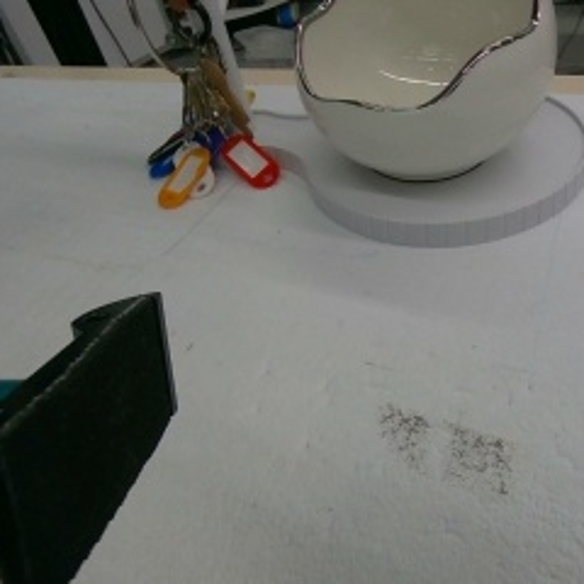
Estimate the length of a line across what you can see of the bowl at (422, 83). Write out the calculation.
True size ≈ 12.0 cm
Opposite edges: (300, 91), (546, 91)
Size in the image = 546 - 300 = 246 px
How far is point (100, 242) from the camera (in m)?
0.32
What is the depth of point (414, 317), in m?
0.24
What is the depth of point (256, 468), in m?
0.19
